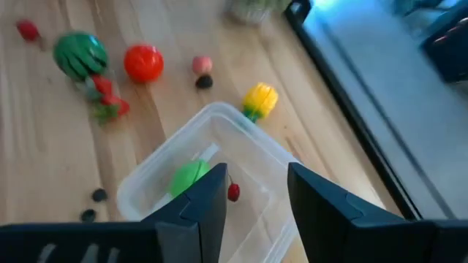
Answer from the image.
Once the picture is given a quarter turn to the right, is the red cherry @ (235, 189) positioned higher or lower than the green fruit @ (80, 54)?
lower

To pan the camera from the green fruit @ (80, 54) toward the red cherry @ (235, 189), which way should it not turn, right or left?
left

